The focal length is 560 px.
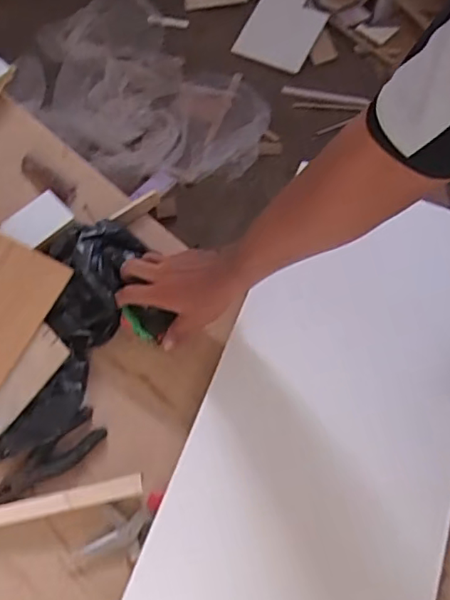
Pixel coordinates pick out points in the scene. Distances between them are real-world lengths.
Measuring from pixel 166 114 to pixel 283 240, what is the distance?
4.203ft

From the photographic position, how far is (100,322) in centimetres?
70.3

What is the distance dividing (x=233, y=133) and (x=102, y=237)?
1165mm

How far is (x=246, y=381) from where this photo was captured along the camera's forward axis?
0.69 meters

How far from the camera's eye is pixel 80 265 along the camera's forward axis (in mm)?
713

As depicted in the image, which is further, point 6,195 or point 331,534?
point 6,195

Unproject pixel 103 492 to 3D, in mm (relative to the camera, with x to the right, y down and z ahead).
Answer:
(-136, 211, 636)

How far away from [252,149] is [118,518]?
4.411 ft

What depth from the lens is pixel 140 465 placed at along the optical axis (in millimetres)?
667

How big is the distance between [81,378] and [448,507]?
43.5 centimetres

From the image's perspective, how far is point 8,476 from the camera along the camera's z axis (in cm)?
64.6

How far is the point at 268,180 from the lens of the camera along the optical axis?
176.0 cm

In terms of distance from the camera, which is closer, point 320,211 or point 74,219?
point 320,211

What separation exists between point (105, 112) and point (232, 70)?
0.45 metres

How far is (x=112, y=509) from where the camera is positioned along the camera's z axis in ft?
2.12

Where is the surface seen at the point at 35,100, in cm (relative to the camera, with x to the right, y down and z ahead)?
(-61.9, -65.4, 174.4)

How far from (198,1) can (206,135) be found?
22.91 inches

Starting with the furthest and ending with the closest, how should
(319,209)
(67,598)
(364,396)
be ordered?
(364,396)
(67,598)
(319,209)

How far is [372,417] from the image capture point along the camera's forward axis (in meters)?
0.70

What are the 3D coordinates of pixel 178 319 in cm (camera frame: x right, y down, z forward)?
(-5.8, 2.2, 68.8)

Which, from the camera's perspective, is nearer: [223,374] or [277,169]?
[223,374]

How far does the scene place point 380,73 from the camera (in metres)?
1.80

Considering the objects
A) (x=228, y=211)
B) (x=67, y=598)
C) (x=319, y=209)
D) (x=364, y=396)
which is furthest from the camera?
(x=228, y=211)
